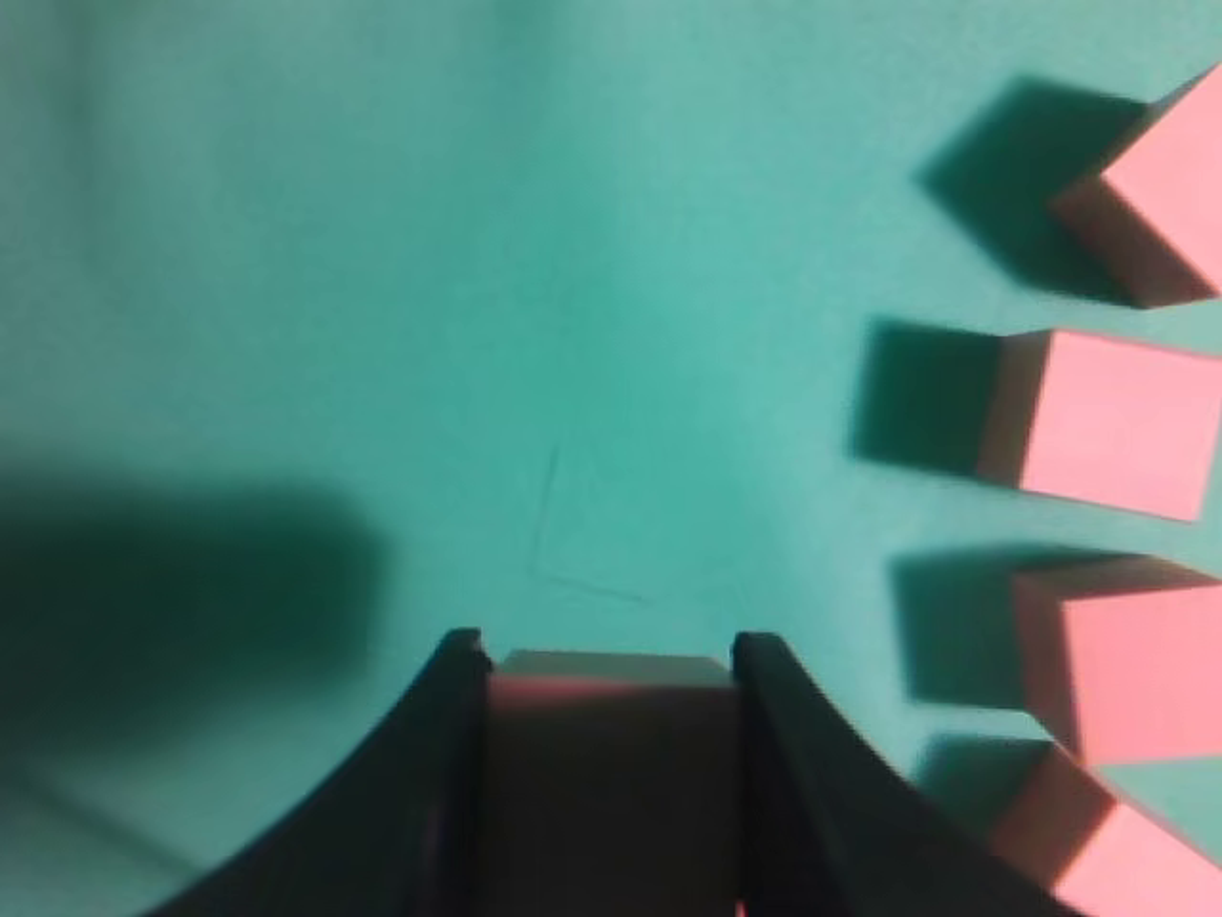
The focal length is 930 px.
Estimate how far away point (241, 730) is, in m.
0.221
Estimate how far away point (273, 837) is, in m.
0.074
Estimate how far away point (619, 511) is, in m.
0.213
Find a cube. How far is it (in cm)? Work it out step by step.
Position in the image: (1100, 419)
Endpoints: (1087, 502), (1118, 339)
Size in the image = sqrt((1118 - 1087)^2 + (502 - 339)^2) = 166 px
True size ≈ 3.1 cm
Depth = focal length * true size / size in the image = 930 * 3.1 / 166 = 17.4 cm
